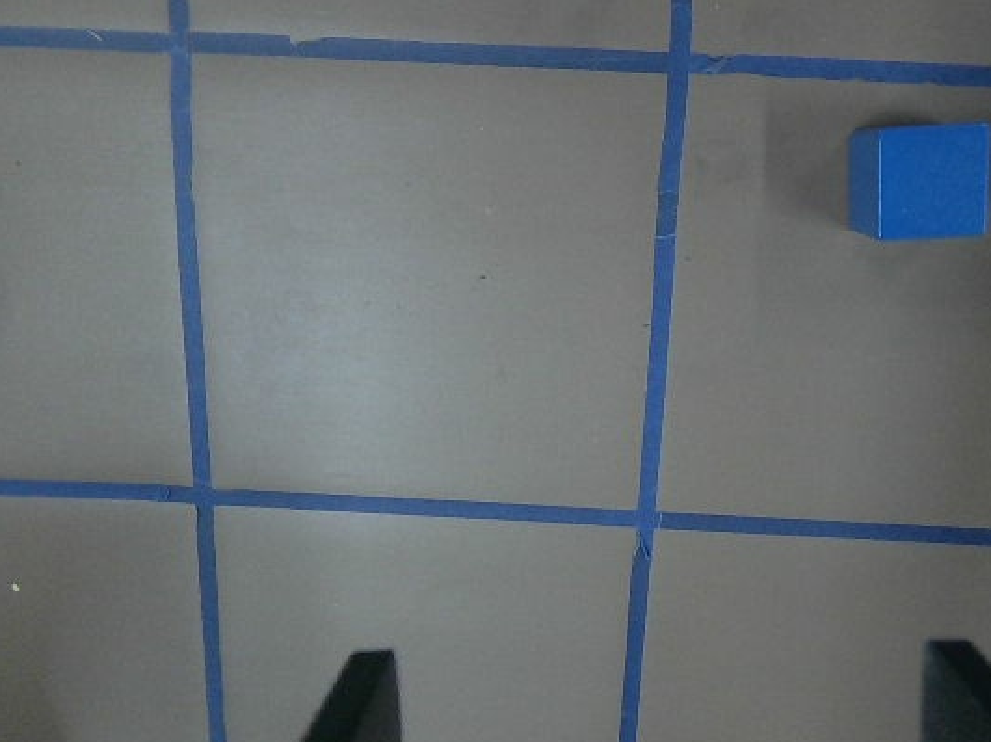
offset from gripper axis to the blue block:
right 12.8 centimeters and up 11.3 centimeters
